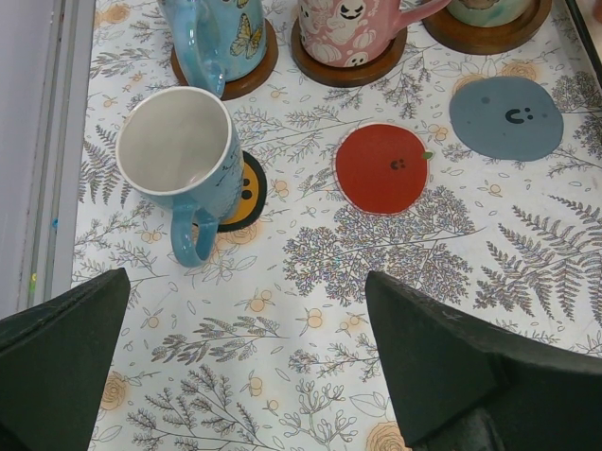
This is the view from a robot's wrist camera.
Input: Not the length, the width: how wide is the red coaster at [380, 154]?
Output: 3.1 inches
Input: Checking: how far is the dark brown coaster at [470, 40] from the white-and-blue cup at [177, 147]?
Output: 11.1 inches
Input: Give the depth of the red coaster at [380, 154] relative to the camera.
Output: 14.0 inches
